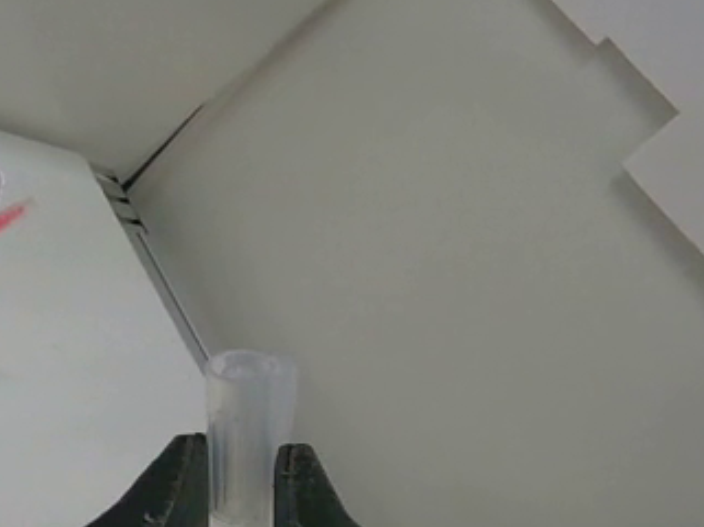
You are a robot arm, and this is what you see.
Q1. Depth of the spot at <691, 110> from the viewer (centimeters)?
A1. approximately 74.2 cm

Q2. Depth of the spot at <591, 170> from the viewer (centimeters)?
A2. approximately 78.2 cm

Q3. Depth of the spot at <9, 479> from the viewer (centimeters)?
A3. approximately 52.3 cm

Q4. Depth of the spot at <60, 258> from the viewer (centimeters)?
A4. approximately 72.9 cm

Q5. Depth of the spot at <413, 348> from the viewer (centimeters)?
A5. approximately 83.4 cm

